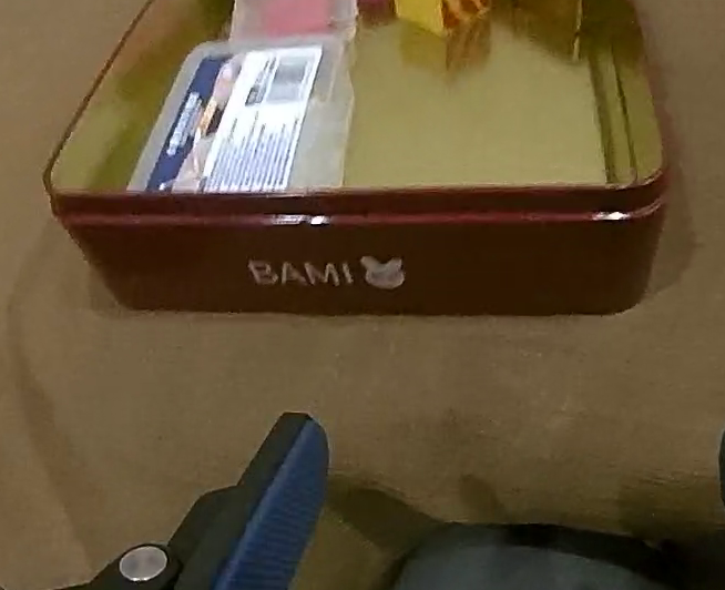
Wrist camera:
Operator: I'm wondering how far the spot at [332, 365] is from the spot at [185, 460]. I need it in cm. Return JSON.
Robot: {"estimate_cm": 5.3}
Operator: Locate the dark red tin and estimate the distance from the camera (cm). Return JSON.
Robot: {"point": [361, 250], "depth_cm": 17.0}
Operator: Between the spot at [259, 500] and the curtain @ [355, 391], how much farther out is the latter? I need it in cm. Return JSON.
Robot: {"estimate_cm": null}
